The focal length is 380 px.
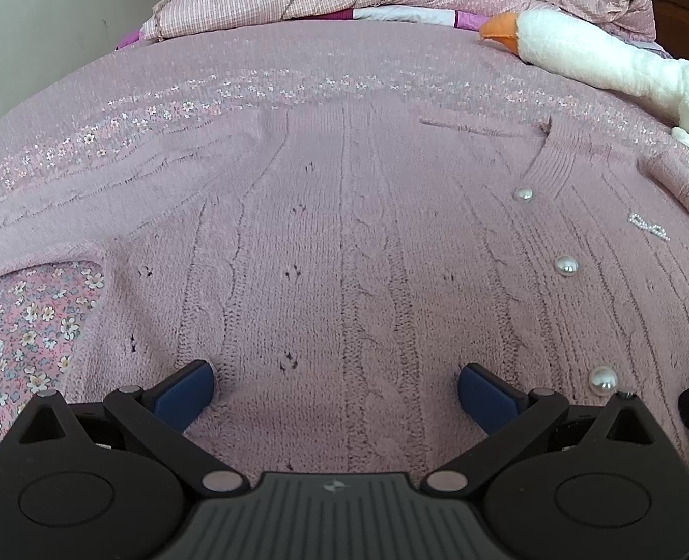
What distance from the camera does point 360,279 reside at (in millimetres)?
181

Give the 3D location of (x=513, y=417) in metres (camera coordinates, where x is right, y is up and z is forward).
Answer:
(0.047, -0.038, 0.094)

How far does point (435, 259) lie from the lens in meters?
0.190

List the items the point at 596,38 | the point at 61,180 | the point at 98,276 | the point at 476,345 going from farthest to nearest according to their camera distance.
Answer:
1. the point at 596,38
2. the point at 61,180
3. the point at 98,276
4. the point at 476,345

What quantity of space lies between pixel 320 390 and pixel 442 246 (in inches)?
4.02

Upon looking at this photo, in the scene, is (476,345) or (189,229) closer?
(476,345)

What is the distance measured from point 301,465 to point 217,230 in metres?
0.138

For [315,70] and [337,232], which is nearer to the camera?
[337,232]

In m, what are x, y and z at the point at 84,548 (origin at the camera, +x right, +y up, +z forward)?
(-0.038, -0.040, 0.035)

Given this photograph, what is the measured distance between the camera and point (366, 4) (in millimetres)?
875

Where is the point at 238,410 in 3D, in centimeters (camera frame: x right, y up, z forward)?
(-4.1, -5.1, 13.7)

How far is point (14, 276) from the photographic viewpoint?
0.183 meters

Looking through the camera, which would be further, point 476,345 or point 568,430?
point 476,345

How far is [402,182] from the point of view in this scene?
241mm

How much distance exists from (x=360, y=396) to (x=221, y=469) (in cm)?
8.6

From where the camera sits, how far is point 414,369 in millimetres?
149

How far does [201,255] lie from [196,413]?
99mm

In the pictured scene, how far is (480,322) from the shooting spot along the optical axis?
0.164 metres

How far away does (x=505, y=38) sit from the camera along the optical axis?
1.876 ft

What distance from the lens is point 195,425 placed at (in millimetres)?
132

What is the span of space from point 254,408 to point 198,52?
70.6 centimetres

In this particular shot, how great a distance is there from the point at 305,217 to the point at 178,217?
0.080 metres

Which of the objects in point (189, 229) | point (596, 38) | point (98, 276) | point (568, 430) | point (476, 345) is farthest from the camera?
point (596, 38)
